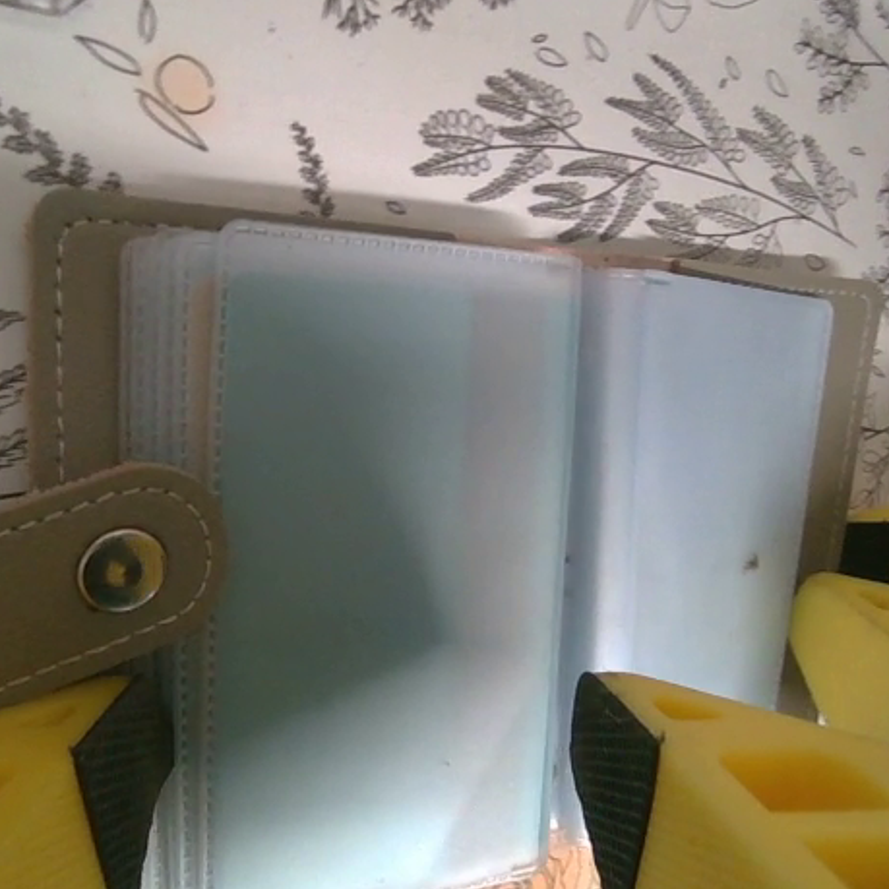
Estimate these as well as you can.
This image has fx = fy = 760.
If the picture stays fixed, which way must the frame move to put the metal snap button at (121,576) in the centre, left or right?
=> Left
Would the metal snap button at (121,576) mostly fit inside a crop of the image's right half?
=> No
